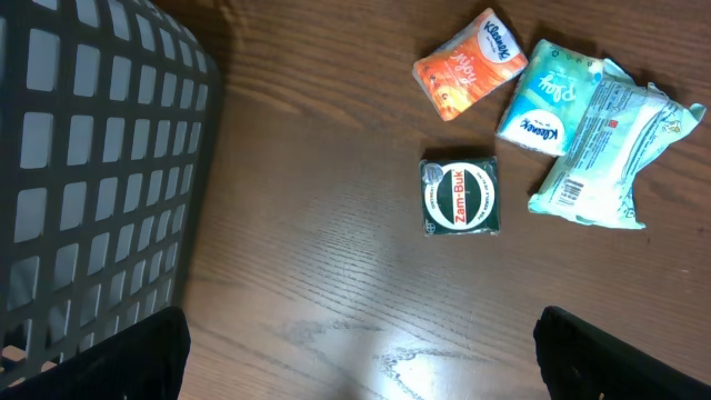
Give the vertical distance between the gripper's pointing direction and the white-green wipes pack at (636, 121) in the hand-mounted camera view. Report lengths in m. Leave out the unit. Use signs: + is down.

-0.011

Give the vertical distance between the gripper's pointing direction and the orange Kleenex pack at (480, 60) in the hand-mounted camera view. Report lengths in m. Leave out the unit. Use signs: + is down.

-0.048

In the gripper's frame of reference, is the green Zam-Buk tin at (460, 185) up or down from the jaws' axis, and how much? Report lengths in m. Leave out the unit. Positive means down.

+0.046

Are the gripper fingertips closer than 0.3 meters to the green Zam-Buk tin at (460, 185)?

yes

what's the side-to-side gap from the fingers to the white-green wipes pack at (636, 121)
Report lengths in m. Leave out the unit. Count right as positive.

+0.196

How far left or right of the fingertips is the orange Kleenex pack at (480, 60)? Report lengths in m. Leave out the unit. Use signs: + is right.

+0.091

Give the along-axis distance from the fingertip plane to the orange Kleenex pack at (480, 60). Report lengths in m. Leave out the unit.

0.216

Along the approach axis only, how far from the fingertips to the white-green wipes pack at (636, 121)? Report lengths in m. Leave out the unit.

0.181

